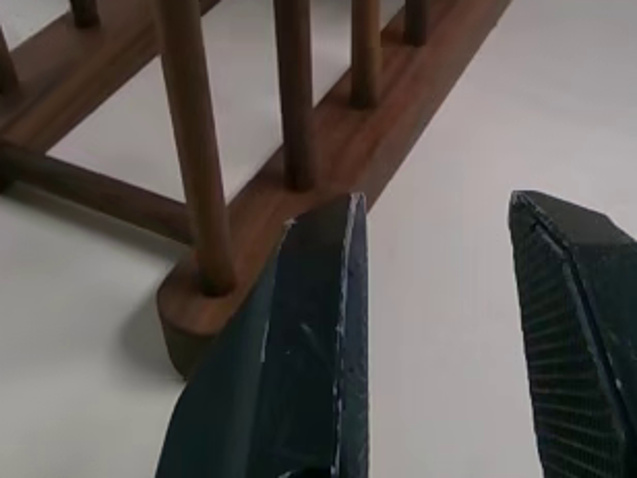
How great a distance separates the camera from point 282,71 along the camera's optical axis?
182 mm

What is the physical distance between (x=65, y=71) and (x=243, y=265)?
4.02 inches

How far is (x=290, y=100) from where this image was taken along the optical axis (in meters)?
0.187

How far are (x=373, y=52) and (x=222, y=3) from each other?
109 millimetres

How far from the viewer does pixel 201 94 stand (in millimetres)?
148

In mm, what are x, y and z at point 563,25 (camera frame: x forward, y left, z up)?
(286, -89, 77)

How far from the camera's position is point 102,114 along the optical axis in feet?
0.839

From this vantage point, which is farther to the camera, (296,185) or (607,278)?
(296,185)

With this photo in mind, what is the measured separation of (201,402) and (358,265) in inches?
0.92

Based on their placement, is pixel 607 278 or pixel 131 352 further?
pixel 131 352

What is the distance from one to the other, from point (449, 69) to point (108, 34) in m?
0.110

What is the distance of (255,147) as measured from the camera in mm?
243

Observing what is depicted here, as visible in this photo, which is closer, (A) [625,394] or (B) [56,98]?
(A) [625,394]

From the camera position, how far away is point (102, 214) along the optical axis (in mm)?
218

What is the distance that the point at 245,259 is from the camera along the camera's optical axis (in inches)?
7.40

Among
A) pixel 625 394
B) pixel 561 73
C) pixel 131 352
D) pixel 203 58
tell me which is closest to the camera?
pixel 625 394

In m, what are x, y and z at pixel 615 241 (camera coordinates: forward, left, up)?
(0.079, -0.029, 0.000)

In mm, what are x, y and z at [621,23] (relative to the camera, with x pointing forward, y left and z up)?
(286, -111, 78)

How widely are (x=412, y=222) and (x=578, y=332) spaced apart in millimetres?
150

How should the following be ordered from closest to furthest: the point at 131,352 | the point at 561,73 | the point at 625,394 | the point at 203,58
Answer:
the point at 625,394
the point at 203,58
the point at 131,352
the point at 561,73

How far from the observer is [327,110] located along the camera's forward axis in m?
0.225

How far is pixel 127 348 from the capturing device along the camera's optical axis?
196 mm

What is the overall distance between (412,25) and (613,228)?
0.175 metres
